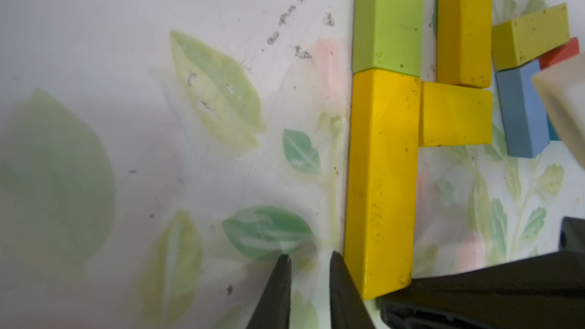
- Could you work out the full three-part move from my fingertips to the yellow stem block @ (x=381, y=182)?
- I can touch the yellow stem block @ (x=381, y=182) with my fingertips by moving 2.9 cm to the right, 2.5 cm up and 1.9 cm forward.
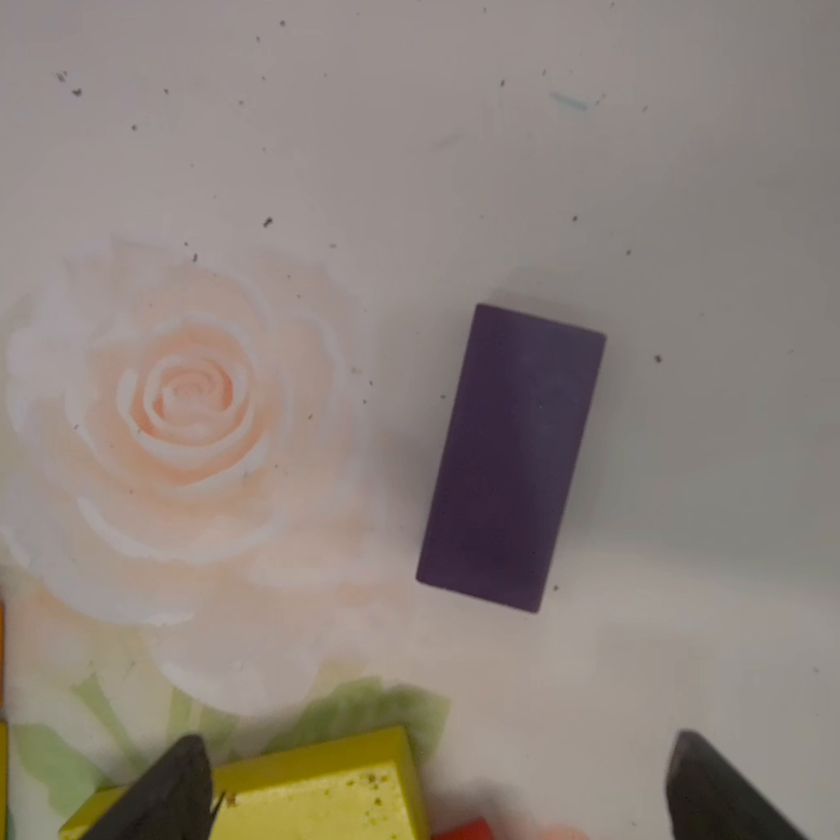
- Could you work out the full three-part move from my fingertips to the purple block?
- I can touch the purple block with my fingertips by moving 1.6 cm to the right, 2.7 cm up and 4.8 cm forward.
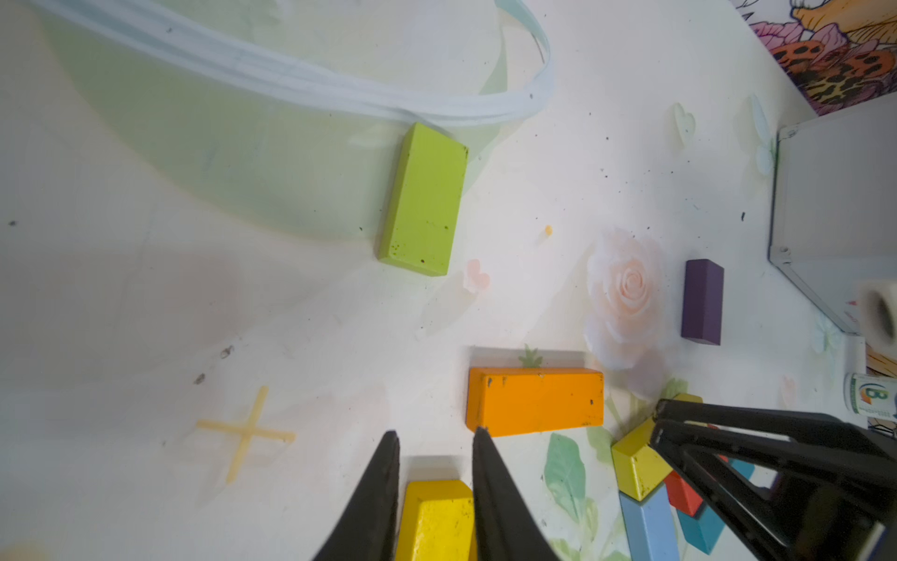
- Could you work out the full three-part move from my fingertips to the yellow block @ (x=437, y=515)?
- I can touch the yellow block @ (x=437, y=515) with my fingertips by moving 0.1 cm to the left, 6.2 cm down and 1.5 cm forward.
